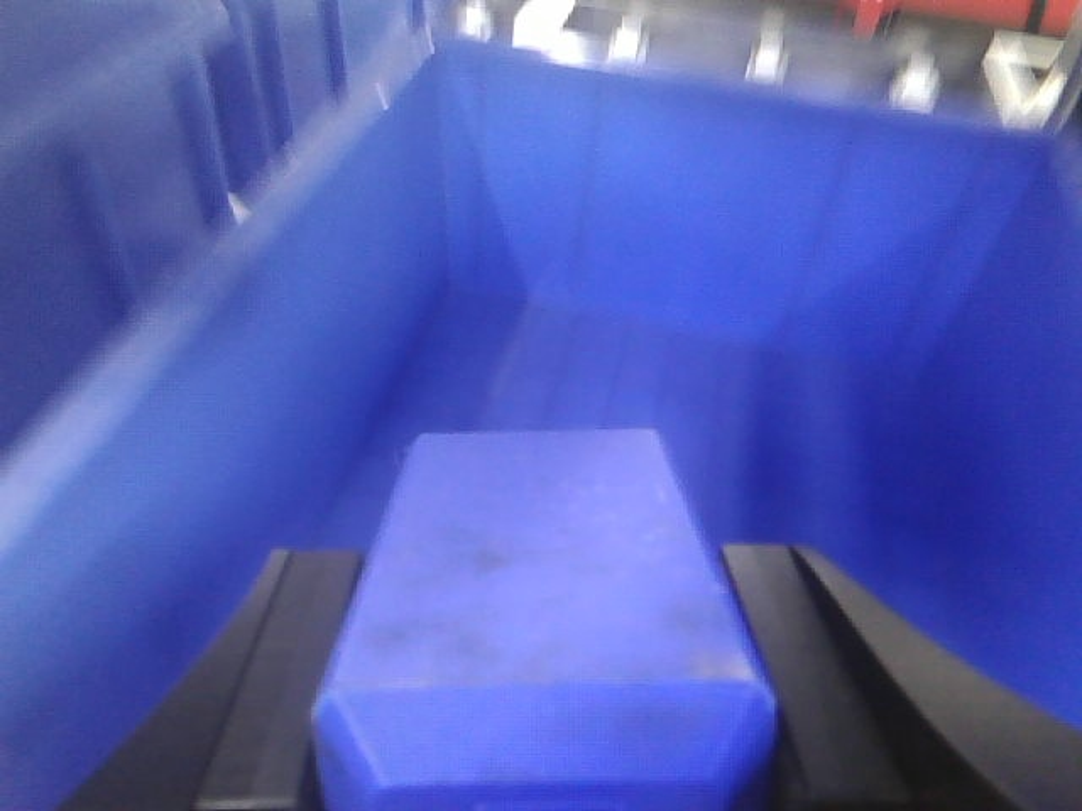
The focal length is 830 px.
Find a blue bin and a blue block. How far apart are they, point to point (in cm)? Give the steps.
Blue bin: at (820, 294), depth ~ 50.1 cm
Blue block: at (546, 649), depth ~ 8.0 cm
Offset in the image plane ~ 18.3 cm
Depth offset = 50.1 - 8.0 = 42.1 cm
Total distance = sqrt(offset in the image plane**2 + depth offset**2) = sqrt(18.3**2 + 42.1**2) = 45.9 cm
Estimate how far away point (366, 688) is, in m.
0.077
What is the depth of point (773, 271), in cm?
49.9
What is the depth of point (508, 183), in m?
0.501
